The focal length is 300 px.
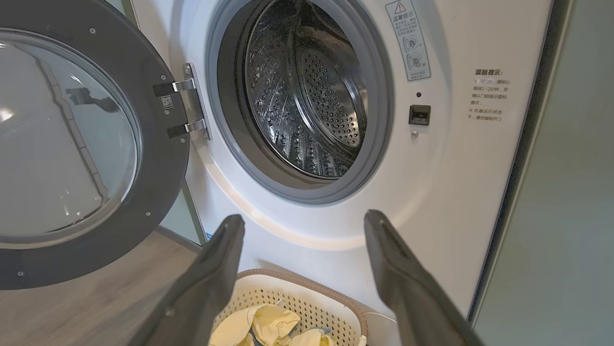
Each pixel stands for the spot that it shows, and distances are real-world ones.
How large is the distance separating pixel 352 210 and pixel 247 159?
0.211 metres

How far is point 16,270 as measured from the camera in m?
0.410

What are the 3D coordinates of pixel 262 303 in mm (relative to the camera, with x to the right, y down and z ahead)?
(-84, 245, 538)

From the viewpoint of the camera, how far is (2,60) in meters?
0.344

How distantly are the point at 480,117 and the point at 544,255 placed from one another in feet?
0.530

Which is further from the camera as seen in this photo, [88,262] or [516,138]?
[88,262]

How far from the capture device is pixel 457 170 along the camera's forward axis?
1.006ft

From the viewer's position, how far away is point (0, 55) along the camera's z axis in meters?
0.341

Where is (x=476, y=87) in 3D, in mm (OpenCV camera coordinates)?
(152, -77, 264)

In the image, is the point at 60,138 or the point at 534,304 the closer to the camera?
the point at 534,304

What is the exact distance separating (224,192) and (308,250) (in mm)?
207

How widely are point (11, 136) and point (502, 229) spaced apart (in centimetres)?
62.0

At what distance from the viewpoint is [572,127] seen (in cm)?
23.9

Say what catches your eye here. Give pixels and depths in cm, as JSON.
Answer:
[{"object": "basket", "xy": [307, 292], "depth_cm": 54.8}]

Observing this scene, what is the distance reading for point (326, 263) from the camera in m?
0.501

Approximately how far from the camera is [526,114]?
0.833 feet

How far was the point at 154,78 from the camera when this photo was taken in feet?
1.515

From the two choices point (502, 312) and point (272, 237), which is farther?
point (272, 237)
